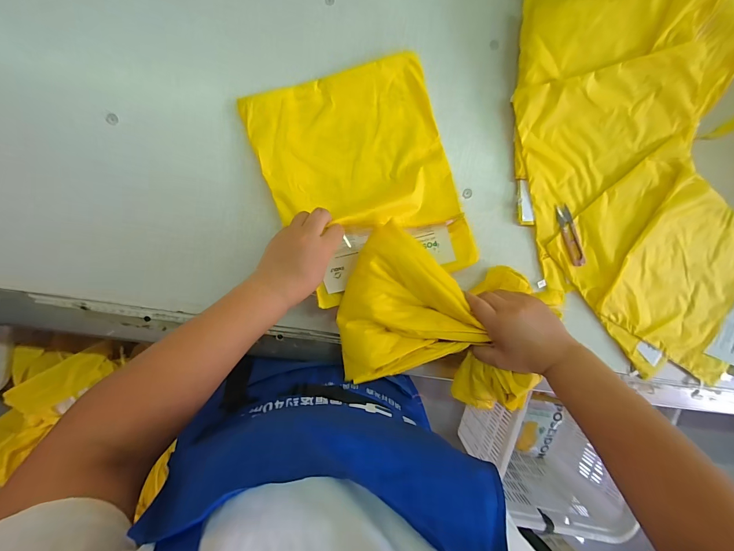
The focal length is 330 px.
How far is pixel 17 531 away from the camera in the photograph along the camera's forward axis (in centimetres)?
18.2

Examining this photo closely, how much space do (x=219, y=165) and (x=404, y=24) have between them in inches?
12.91

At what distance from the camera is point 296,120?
450 mm

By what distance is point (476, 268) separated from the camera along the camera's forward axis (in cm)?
51.8

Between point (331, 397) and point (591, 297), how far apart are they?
453mm

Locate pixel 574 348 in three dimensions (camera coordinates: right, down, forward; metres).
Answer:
(0.231, 0.081, 0.366)

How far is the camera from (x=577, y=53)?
0.45 meters

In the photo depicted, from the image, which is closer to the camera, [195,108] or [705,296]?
[195,108]

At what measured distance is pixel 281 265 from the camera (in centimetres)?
36.4

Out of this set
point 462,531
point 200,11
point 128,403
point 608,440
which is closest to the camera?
point 462,531

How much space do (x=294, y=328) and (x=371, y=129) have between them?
0.31 meters

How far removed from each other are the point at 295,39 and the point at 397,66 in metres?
0.14

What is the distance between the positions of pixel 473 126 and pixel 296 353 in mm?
429

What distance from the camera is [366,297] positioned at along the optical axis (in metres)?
0.41

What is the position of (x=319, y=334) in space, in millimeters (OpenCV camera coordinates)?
(-71, 87, 489)

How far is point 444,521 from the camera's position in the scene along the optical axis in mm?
188

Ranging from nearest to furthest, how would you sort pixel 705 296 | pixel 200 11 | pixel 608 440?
1. pixel 608 440
2. pixel 200 11
3. pixel 705 296

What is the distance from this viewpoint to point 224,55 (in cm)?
44.5

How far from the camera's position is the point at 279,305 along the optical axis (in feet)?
1.19

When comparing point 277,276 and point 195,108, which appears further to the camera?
point 195,108

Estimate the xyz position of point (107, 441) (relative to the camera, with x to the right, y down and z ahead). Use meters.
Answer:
(-0.191, 0.122, 0.242)

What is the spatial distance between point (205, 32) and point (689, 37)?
2.140ft

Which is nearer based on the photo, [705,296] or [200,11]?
[200,11]
